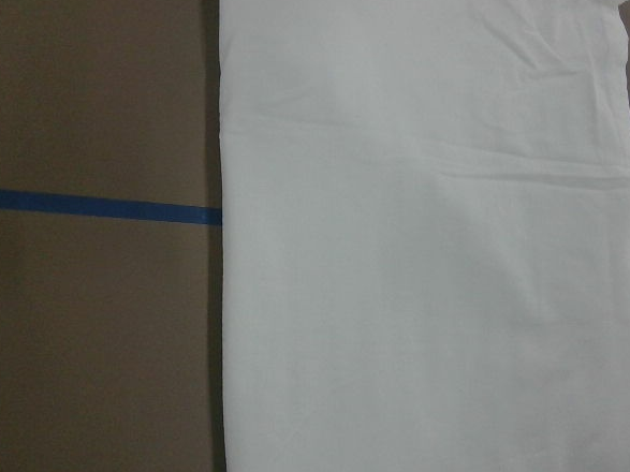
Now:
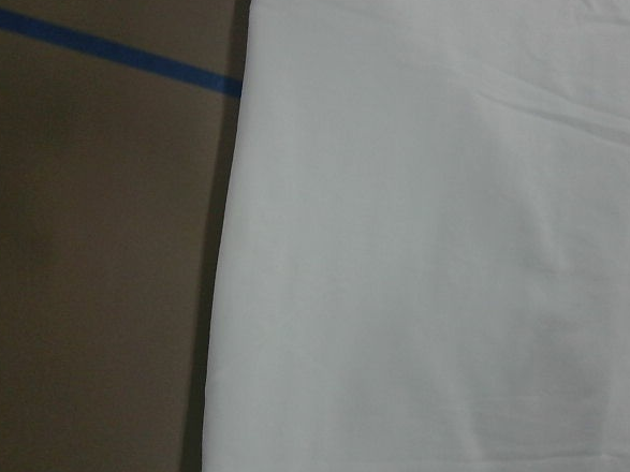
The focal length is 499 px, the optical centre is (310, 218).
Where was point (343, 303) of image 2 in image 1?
[346, 399]
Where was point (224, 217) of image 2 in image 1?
[220, 341]
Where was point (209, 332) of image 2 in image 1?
[222, 454]
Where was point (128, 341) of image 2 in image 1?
out of view
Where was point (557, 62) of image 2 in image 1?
[511, 126]
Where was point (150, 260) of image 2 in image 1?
[156, 397]
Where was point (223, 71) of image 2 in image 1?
[204, 203]
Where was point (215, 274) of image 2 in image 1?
[219, 397]
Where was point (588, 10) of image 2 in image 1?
[532, 70]
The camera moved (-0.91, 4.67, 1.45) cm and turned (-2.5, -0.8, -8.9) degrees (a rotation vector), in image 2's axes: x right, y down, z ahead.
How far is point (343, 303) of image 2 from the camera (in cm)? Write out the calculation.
Match in image 1: (346, 399)
Lens distortion: small
Without the rotation = (346, 399) rotated by (2.5, 0.8, 8.9) degrees = (326, 379)
Parallax in y = 379 − 303 = 76 px
Pixels from centre = 379 − 218 = 161 px
Depth = (focal length × move down − pixels from centre × move ahead) / parallax = (499 × 4.67 − 161 × 1.45) / 76 = (2330.33 − 233.45) / 76 = 2096.88 / 76 = 27.6 cm
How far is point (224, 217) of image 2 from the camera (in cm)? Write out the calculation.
Match in image 1: (220, 341)
Lens distortion: small
Without the rotation = (220, 341) rotated by (2.5, 0.8, 8.9) degrees = (212, 303)
Parallax in y = 303 − 217 = 86 px
Pixels from centre = 303 − 218 = 85 px
Depth = (focal length × move down − pixels from centre × move ahead) / parallax = (499 × 4.67 − 85 × 1.45) / 86 = (2330.33 − 123.25) / 86 = 2207.08 / 86 = 25.7 cm
